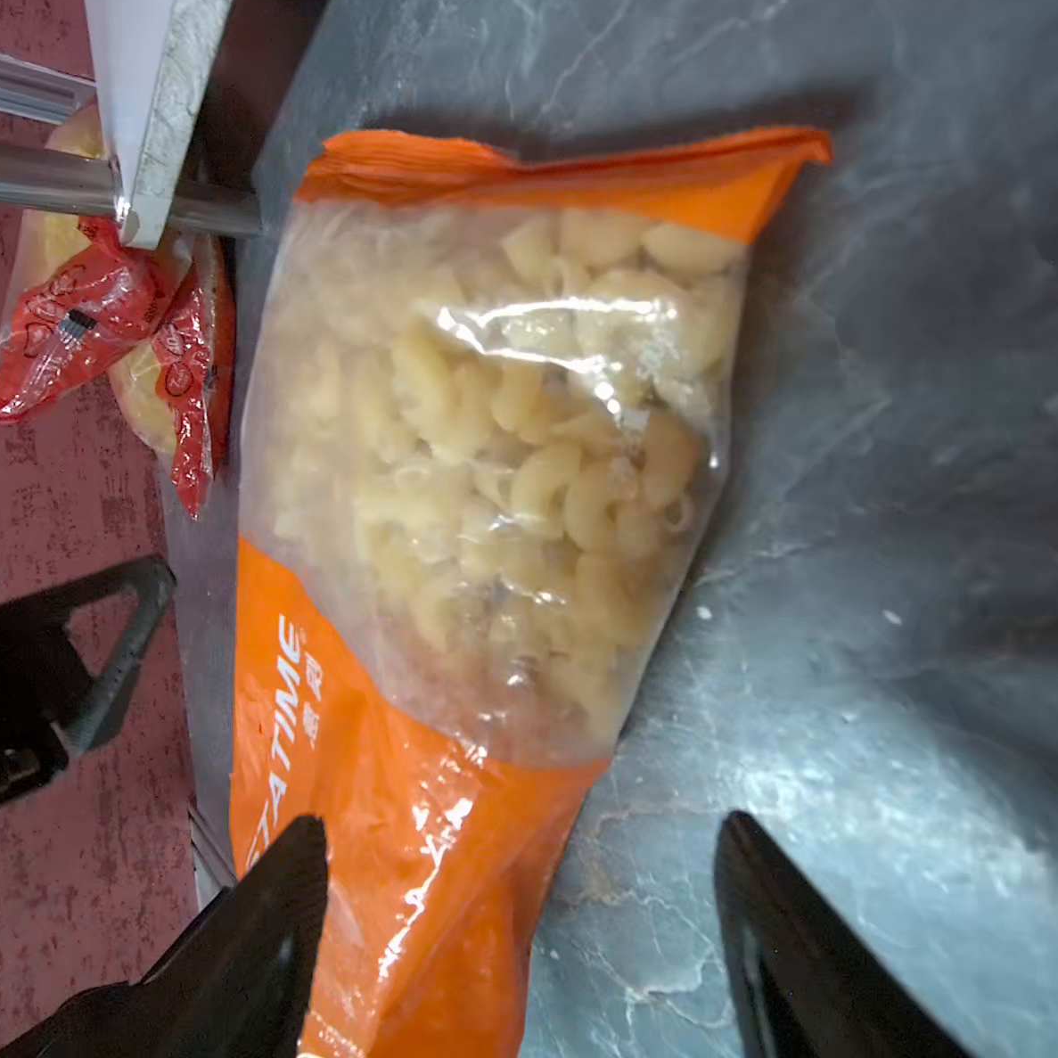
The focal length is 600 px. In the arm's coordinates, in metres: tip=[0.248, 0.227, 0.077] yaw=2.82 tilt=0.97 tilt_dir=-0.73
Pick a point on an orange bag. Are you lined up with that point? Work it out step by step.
Orange bag: at (488, 414)
Going straight down, the gripper lands at: (740, 725)
Gap right in the picture ≈ -0.036 m
Gap up in the picture ≈ 0.064 m
Picture right, in the arm's axes = (cos(yaw), sin(yaw)) = (cos(2.82), sin(2.82)) = (-0.949, 0.316)
Picture up, in the arm's axes = (-sin(yaw), cos(yaw)) = (-0.316, -0.949)
Move = gap right × picture right + gap up × picture up = -0.036 × (-0.949, 0.316) + 0.064 × (-0.316, -0.949) = (0.014, -0.072) m
Target = tip + move = (0.248, 0.227) + (0.014, -0.072) = (0.262, 0.155) m
Distance to move = √(0.014² + (-0.072)²) = 0.073 m
Lined up (within 0.02 m)? 0.073 ≥ 0.02, so no
